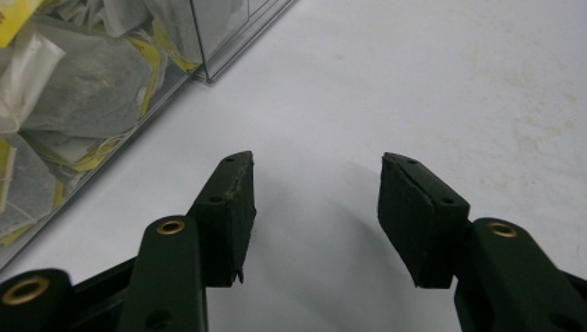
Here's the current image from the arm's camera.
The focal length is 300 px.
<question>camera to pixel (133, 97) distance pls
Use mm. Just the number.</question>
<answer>116</answer>
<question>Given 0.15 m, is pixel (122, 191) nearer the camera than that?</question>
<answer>yes</answer>
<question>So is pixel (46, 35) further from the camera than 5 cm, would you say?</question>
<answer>yes</answer>
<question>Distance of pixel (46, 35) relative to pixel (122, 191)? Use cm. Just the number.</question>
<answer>5.7</answer>
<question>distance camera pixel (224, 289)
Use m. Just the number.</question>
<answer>0.100</answer>
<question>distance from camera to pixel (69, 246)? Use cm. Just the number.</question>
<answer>10.4</answer>
